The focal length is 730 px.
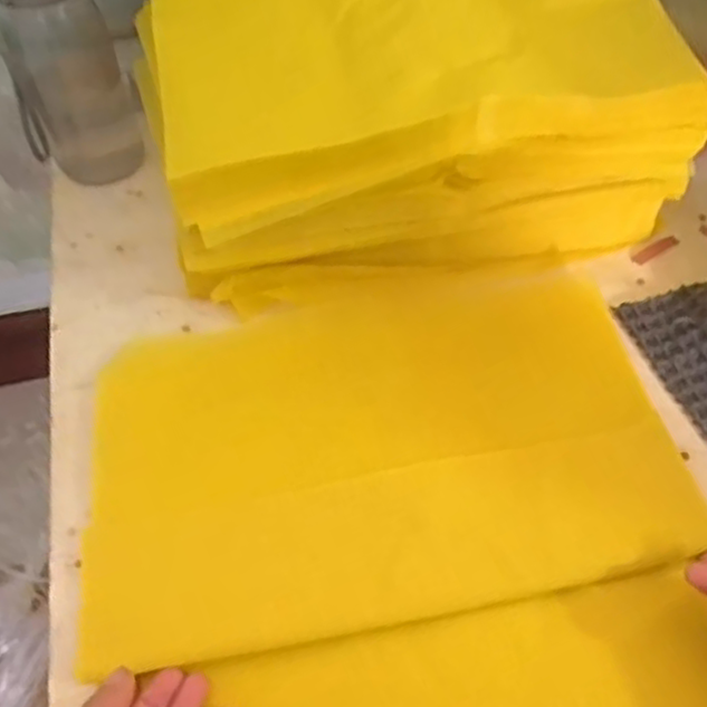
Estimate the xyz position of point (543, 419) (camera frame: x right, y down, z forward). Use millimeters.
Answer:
(124, 43, 468)

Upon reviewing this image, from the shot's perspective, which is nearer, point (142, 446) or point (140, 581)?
point (140, 581)

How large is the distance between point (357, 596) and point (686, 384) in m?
0.266

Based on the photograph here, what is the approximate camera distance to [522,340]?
50.3cm

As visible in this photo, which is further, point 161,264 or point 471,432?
point 161,264

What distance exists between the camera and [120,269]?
59.2 cm

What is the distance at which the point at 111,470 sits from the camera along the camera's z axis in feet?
1.483

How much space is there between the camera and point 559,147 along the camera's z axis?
1.622 feet

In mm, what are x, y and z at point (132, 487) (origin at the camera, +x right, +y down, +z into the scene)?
(-131, 80, 445)

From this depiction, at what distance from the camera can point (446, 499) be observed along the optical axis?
44.1 cm

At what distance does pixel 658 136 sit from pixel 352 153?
0.220 m

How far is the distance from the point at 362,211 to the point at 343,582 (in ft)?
0.786

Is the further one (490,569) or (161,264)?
(161,264)

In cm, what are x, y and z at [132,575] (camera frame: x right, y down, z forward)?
(-12.2, 12.4, 41.2)

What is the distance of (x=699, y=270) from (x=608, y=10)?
0.202m

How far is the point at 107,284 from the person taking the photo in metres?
0.580

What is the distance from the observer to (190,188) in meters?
0.448

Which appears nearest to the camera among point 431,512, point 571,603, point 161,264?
point 571,603

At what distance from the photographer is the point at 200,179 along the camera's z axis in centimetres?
44.5

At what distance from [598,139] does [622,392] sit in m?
0.174

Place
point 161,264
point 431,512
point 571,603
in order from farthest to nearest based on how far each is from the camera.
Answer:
point 161,264 → point 431,512 → point 571,603

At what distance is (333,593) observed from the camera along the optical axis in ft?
1.346

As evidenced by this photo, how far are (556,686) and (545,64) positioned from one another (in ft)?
1.236
